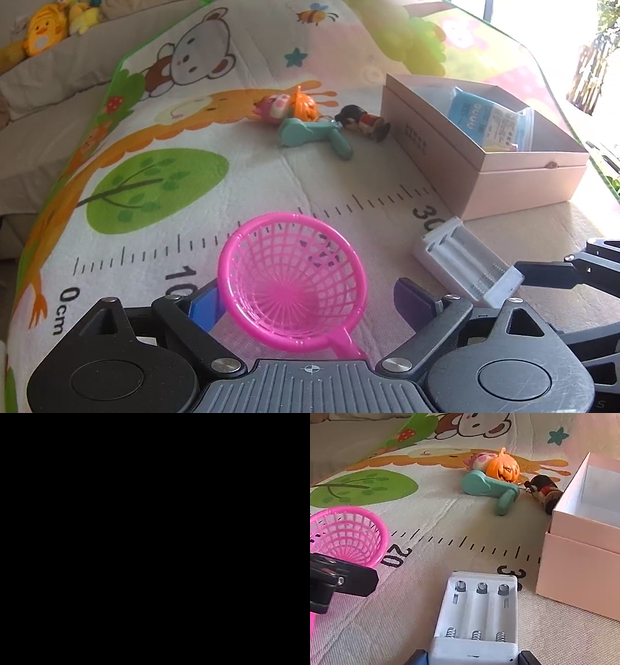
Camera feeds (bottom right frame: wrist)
Query: Could you check which is nearer to the camera, the white battery charger near x=476, y=624 or pixel x=559, y=522?
Result: white battery charger near x=476, y=624
Query: distance from camera to pixel x=597, y=583, in cm? Number only.
Result: 18
Query: How far away does pixel x=554, y=514 sit from the point where this was shot, in cm? Number only.
Result: 18
Query: What's the distance from my viewpoint to pixel x=342, y=435, in cm? Number only.
Result: 112
Query: Which has more distance from the camera: pixel x=496, y=467 or pixel x=616, y=607?
Result: pixel x=496, y=467
